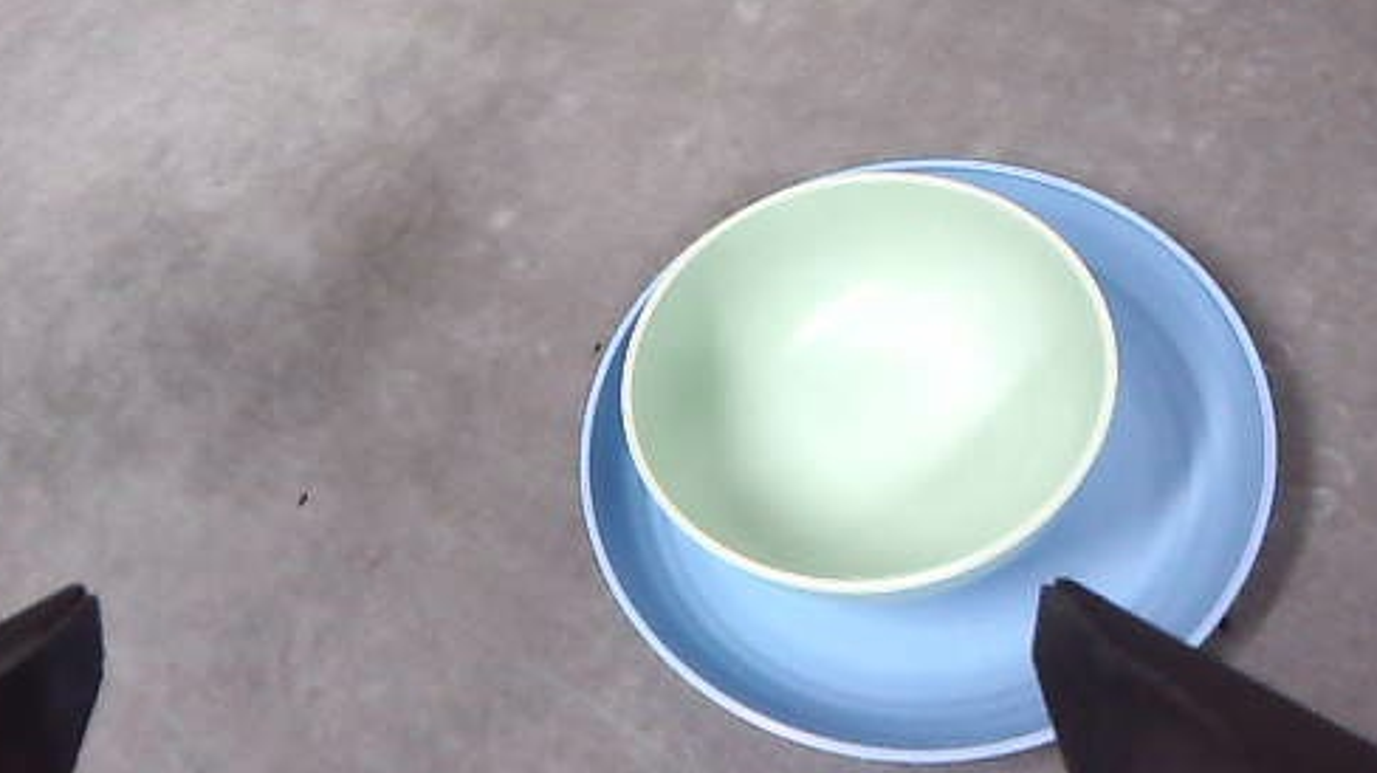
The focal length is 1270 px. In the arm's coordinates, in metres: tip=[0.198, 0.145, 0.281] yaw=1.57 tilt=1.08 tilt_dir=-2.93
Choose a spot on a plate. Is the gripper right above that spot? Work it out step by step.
Plate: at (1206, 469)
Spot straight below the gripper: below the image
Gap right in the image ≈ 0.100 m
Gap up in the image ≈ 0.143 m
Image right, in the arm's axes = (cos(yaw), sin(yaw)) = (cos(1.57), sin(1.57)) = (0.001, 1.000)
Image up, in the arm's axes = (-sin(yaw), cos(yaw)) = (-1.000, 0.001)
Move = gap right × image right + gap up × image up = 0.100 × (0.001, 1.000) + 0.143 × (-1.000, 0.001) = (-0.143, 0.100) m
New position = tip + move = (0.198, 0.145) + (-0.143, 0.100) = (0.055, 0.245) m
Distance to move = √((-0.143)² + 0.100²) = 0.174 m
Lined up (within 0.02 m)? 0.174 ≥ 0.02, so no
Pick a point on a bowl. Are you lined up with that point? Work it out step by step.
Bowl: at (870, 376)
Spot straight below the gripper: below the image
Gap right in the image ≈ 0.011 m
Gap up in the image ≈ 0.196 m
Image right, in the arm's axes = (cos(yaw), sin(yaw)) = (cos(1.57), sin(1.57)) = (0.001, 1.000)
Image up, in the arm's axes = (-sin(yaw), cos(yaw)) = (-1.000, 0.001)
Move = gap right × image right + gap up × image up = 0.011 × (0.001, 1.000) + 0.196 × (-1.000, 0.001) = (-0.196, 0.011) m
New position = tip + move = (0.198, 0.145) + (-0.196, 0.011) = (0.002, 0.156) m
Distance to move = √((-0.196)² + 0.011²) = 0.196 m
Lined up (within 0.02 m)? 0.196 ≥ 0.02, so no
